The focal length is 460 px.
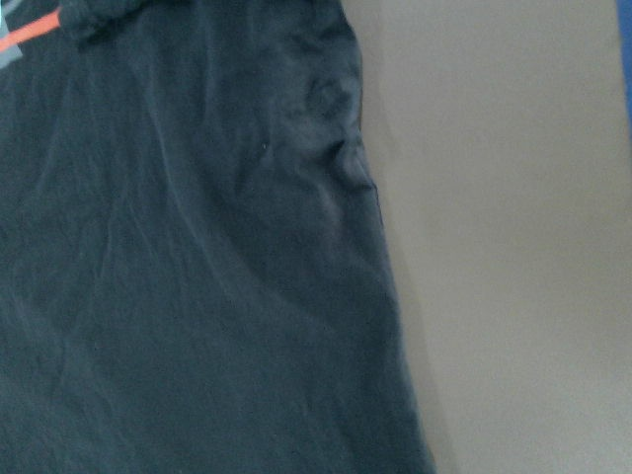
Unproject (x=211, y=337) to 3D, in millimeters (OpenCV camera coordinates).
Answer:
(-63, 61, 273)

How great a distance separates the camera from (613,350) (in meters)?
0.20

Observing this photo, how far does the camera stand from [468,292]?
0.22 m

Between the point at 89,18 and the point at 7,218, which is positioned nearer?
the point at 89,18

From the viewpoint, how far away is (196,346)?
0.914 ft

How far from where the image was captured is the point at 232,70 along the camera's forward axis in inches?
9.17

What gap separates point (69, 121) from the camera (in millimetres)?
278

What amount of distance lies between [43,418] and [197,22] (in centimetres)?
29.7

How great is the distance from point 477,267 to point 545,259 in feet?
0.10

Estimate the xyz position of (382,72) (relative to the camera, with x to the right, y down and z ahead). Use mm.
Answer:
(30, -76, 212)

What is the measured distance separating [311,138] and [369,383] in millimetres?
131

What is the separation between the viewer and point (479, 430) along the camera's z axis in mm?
229

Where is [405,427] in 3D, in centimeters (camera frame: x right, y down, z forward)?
(4.6, 9.9, 23.7)

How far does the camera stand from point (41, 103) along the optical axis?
28.4cm

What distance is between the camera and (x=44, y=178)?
29.4cm

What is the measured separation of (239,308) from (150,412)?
0.10 m

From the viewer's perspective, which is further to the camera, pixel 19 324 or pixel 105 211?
pixel 19 324

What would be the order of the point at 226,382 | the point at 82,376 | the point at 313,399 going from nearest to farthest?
the point at 313,399, the point at 226,382, the point at 82,376

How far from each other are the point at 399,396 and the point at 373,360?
22 millimetres

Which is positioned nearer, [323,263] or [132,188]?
[323,263]

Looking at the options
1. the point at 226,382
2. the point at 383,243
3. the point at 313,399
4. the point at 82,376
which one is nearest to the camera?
the point at 383,243

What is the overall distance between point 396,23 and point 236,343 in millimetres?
190

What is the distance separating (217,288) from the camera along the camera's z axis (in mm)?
265
